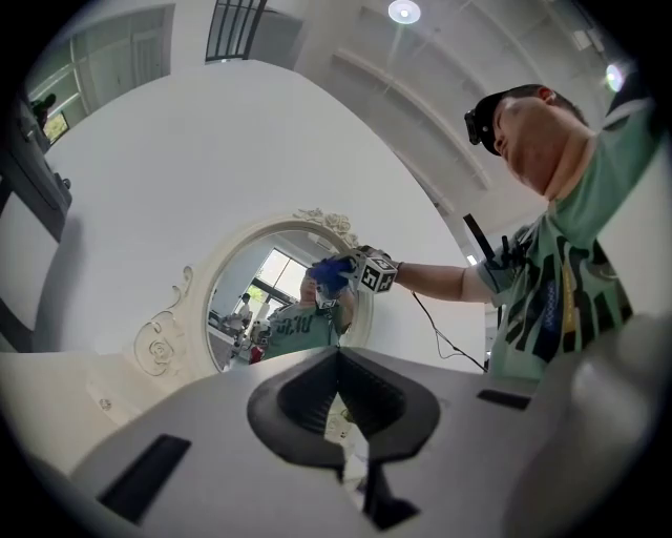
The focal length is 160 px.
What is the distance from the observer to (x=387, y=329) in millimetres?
590

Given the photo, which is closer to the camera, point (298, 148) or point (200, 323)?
point (200, 323)

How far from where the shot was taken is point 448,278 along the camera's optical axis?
0.395m

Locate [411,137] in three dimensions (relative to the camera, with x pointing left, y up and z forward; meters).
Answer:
(-2.059, 3.638, 3.390)

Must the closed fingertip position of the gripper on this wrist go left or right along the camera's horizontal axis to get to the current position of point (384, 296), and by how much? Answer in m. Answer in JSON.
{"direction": "right", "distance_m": 0.192}

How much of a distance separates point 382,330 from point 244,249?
1.847ft

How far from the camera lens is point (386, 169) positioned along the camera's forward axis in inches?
40.31

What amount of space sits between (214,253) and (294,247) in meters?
0.253

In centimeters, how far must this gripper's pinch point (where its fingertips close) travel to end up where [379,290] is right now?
28.1

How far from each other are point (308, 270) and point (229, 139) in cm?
67.5

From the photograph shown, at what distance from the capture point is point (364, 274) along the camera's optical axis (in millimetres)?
398

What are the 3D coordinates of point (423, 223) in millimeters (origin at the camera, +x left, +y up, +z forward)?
(-620, 323, 1022)

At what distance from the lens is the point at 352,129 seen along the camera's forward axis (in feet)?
3.394

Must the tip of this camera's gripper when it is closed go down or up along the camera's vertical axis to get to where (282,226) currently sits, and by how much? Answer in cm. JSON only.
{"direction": "up", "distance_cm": 19.5}

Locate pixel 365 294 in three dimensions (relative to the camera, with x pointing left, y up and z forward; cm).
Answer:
(-10.5, -9.3, 55.5)

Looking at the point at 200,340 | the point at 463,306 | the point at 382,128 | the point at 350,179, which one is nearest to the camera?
the point at 200,340

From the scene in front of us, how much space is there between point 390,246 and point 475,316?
1.114 m

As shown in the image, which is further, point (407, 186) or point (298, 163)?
point (407, 186)

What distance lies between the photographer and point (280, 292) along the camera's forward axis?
1.573 feet

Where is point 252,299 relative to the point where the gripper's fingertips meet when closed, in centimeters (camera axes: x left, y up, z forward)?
(25.4, -3.9, 31.9)

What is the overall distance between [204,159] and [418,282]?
0.854 meters

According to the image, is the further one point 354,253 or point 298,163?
point 298,163

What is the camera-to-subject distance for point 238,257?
42.6 cm

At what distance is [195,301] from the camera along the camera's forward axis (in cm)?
31.5

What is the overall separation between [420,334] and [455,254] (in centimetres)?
89.6

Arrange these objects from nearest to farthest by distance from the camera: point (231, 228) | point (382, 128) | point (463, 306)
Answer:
point (231, 228) < point (463, 306) < point (382, 128)

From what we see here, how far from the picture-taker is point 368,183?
32.35 inches
